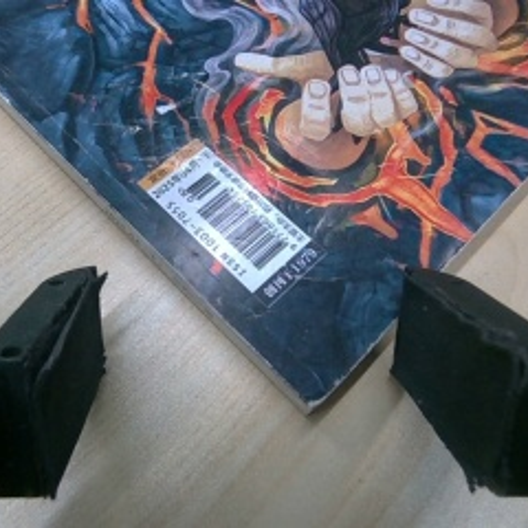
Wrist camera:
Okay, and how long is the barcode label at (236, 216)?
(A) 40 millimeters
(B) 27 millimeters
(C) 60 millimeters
A
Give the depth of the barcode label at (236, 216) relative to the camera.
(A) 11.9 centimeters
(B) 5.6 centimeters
A
